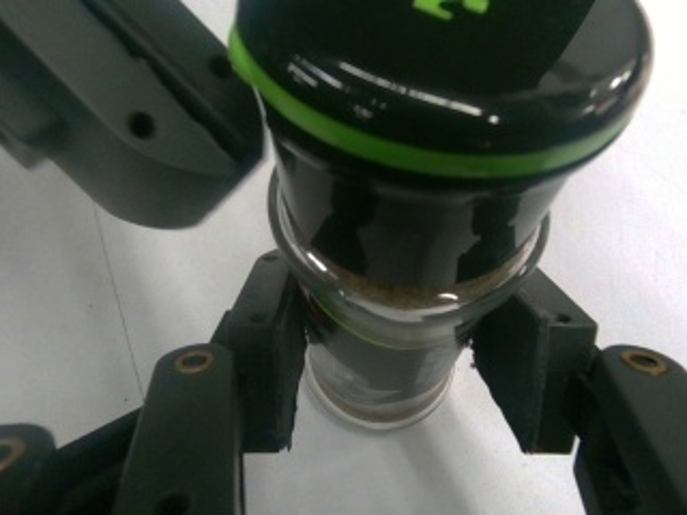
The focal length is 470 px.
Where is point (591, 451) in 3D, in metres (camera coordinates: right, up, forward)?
(0.034, -0.027, 0.064)

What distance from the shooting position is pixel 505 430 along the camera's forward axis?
0.125 meters

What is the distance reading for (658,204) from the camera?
0.165m

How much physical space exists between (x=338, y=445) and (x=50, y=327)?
0.306ft

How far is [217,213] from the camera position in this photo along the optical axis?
163 millimetres

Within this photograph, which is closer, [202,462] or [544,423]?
[202,462]

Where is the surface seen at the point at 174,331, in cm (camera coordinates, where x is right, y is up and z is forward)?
(-5.1, -2.2, 14.1)

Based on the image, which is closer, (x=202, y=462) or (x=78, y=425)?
(x=202, y=462)

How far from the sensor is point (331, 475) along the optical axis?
0.392ft

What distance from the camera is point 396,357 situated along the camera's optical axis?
6.6 centimetres

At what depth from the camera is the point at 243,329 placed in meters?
0.065

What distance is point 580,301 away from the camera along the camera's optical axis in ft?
0.477

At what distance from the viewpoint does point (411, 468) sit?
0.394 feet

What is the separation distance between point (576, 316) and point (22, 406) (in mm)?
141

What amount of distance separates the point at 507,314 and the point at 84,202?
151mm

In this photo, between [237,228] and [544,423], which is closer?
[544,423]
